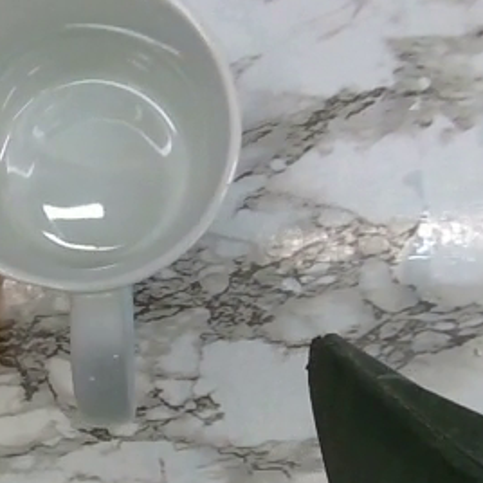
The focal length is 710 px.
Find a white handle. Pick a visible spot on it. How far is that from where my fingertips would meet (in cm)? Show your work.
Where the fingertips would meet: at (116, 352), depth ≈ 14.9 cm
White handle: at (100, 318), depth ≈ 19.6 cm
Forward = object depth − fingertip depth = 19.6 − 14.9 = 4.7 cm
Right of the fingertips ≈ -0.7 cm
Down from the fingertips ≈ -0.3 cm
Straight-line distance = √(forward² + right² + down²) = √(4.7² + (-0.7)² + (-0.3)²) = 4.8 cm
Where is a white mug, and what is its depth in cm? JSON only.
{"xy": [76, 123], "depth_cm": 27.4}
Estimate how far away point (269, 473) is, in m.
0.27
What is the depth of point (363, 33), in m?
0.28
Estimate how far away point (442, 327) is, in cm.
27.6
